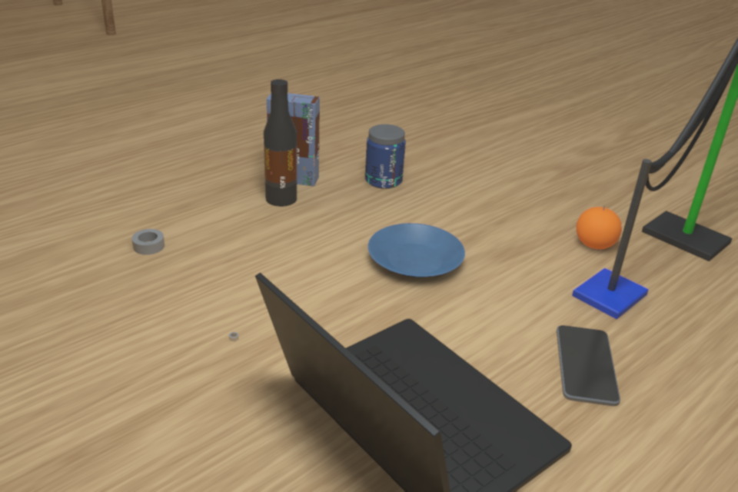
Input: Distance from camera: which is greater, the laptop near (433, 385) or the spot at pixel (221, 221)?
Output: spot at pixel (221, 221)
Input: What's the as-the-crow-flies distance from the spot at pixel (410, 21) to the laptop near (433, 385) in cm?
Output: 174
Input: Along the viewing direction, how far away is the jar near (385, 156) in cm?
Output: 141
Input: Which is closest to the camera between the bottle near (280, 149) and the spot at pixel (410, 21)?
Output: bottle near (280, 149)
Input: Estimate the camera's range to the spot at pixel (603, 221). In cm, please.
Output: 126
